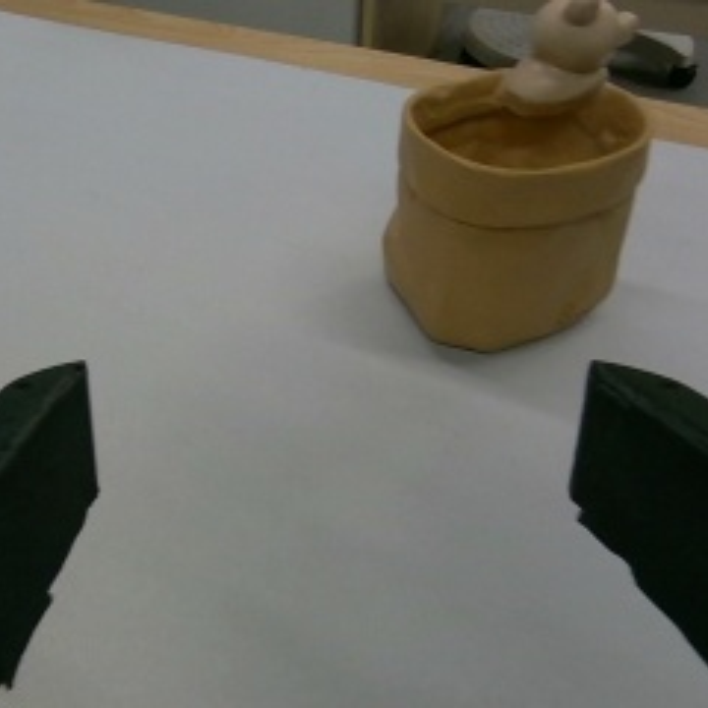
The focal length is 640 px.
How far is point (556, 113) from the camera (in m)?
0.213
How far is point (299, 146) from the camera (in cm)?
34.0
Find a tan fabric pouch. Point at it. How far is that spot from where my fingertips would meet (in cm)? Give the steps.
Where the fingertips would meet: pixel (327, 390), depth ≈ 11.2 cm
Tan fabric pouch: pixel (514, 234), depth ≈ 18.9 cm
Forward = object depth − fingertip depth = 18.9 − 11.2 = 7.7 cm
Right of the fingertips ≈ 6.2 cm
Down from the fingertips ≈ -4.2 cm
Straight-line distance = √(forward² + right² + down²) = √(7.7² + 6.2² + (-4.2)²) = 10.7 cm
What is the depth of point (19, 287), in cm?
26.8
